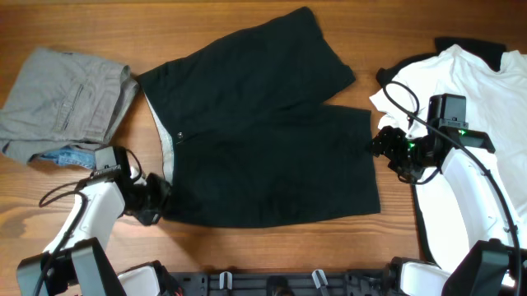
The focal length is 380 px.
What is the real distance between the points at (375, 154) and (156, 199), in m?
0.457
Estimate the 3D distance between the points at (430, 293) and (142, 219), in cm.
56.2
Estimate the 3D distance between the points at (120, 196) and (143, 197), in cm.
12.5
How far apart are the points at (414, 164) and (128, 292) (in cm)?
54.2
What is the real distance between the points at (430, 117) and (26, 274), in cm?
65.5
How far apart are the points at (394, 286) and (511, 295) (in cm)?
28.2
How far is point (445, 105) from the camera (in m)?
0.646
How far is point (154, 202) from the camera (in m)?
0.773
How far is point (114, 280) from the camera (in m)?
0.458
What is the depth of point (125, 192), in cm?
64.8
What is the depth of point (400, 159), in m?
0.740
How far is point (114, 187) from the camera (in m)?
0.608
